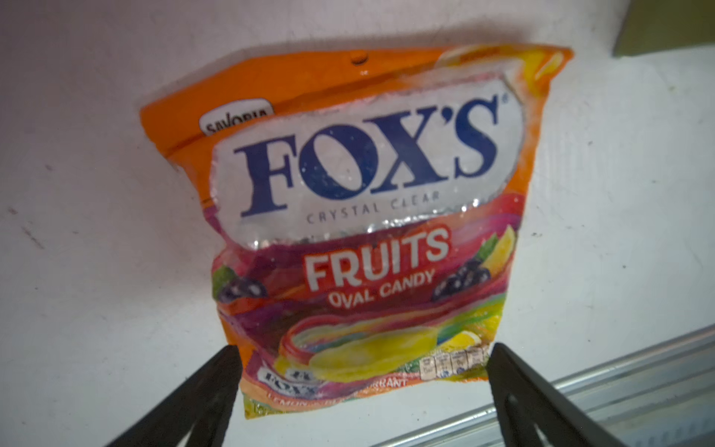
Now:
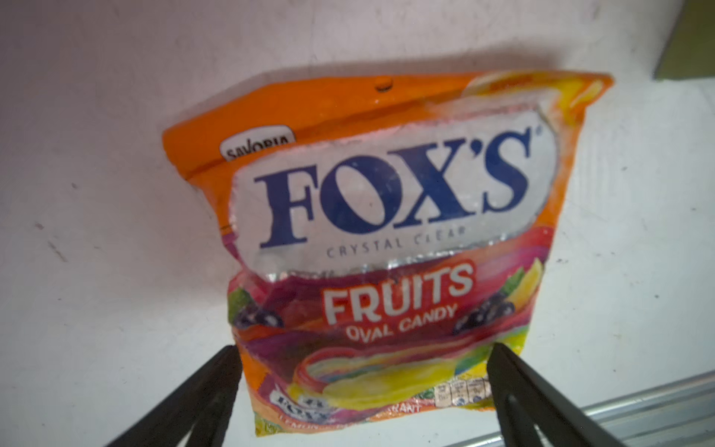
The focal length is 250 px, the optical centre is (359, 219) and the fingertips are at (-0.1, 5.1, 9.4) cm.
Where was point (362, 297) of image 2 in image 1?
[342, 261]
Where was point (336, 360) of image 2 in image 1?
[320, 328]
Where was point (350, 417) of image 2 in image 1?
[338, 391]
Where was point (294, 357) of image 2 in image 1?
[278, 328]
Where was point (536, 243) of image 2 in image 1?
[508, 210]
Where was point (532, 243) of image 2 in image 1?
[504, 209]
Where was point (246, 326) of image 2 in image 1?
[231, 299]
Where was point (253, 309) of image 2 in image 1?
[236, 282]
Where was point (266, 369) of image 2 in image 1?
[253, 345]
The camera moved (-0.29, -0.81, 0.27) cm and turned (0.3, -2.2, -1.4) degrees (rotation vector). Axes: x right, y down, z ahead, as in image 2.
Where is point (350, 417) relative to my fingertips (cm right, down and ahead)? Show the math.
In image 1: (338, 391)
Lens distortion: small
Without the rotation = (338, 391) rotated by (-0.3, 2.2, 1.4) degrees = (343, 392)
Parallax in y = 392 − 417 = -25 px
Pixels from centre = 392 − 219 = 173 px
Depth = (focal length × move down − pixels from centre × move ahead) ÷ parallax = (250 × (-0.81) − 173 × 0.27) ÷ (-25) = (-202.5 − 46.71) ÷ (-25) = -249.21 ÷ (-25) = 10.0 cm
Right of the camera ≈ -0.3 cm
Down from the camera ≈ 7.4 cm
Offset = (right, down, depth) − fingertips = (-0.3, 7.4, 10.0) − (-0.1, 5.1, 9.4) = (-0.2, 2.3, 0.6) cm
Between the fingers? no
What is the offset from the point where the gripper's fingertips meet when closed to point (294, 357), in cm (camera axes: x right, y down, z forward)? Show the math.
In image 1: (278, 328)
Lens distortion: small, but non-square pixels can throw off triangulation
Depth ≈ 8.3 cm
Right of the camera ≈ -2.2 cm
Down from the camera ≈ 4.3 cm
Offset = (right, down, depth) − fingertips = (-2.2, 4.3, 8.3) − (-0.1, 5.1, 9.4) = (-2.1, -0.8, -1.1) cm
Between the fingers? maybe
